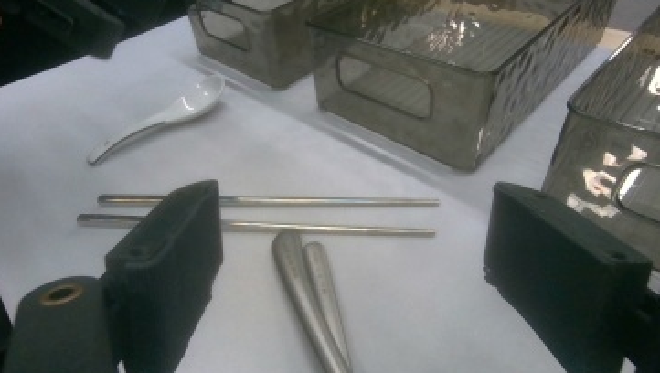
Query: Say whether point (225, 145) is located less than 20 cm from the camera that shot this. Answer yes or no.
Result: No.
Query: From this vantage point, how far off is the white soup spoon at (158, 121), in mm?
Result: 346
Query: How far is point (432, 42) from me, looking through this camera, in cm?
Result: 42.1
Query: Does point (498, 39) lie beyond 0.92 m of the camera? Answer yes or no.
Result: No.
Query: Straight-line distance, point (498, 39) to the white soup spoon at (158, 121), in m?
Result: 0.349
